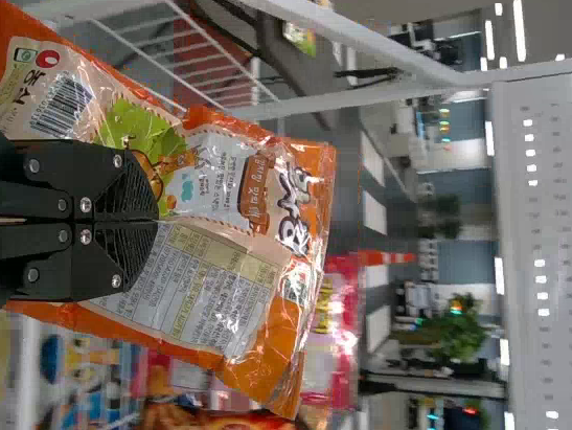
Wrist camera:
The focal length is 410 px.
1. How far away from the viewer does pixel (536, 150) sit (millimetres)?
412 mm.
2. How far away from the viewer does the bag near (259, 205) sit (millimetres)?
215 mm.
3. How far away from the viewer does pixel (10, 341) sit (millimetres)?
492 mm.
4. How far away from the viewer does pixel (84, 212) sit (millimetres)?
132 mm.
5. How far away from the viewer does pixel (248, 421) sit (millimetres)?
425 mm.
